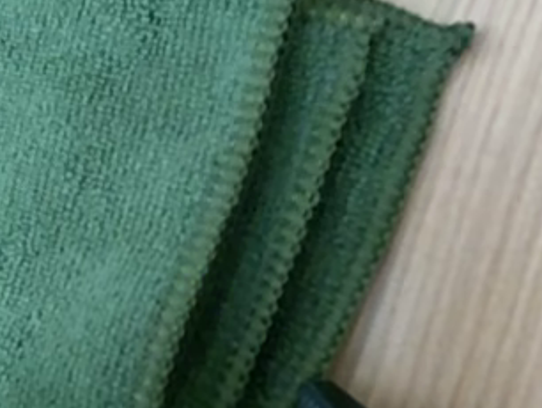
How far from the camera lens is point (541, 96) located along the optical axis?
4.75 inches

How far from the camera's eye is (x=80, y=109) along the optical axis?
0.14 meters

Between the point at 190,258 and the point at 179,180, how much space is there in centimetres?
1.5

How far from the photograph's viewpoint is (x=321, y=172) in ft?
0.39

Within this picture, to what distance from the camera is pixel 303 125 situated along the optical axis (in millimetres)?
122

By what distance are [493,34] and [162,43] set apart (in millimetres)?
59

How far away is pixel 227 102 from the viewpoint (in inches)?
4.85

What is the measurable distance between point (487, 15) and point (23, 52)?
0.09 metres

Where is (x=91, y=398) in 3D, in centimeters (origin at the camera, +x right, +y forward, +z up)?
(-3.3, 12.0, -3.5)

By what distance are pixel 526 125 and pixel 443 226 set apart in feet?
0.07

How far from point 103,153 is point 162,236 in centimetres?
2.3

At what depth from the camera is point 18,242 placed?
0.14 m

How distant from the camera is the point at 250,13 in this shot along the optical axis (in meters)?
0.12

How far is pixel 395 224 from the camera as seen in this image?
0.411 ft

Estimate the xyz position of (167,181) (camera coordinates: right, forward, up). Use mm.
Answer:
(-19, 126, 4)

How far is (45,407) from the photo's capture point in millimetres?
124

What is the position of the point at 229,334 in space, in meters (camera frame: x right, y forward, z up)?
(-0.007, 0.118, -0.023)

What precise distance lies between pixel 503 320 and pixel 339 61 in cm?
5.1
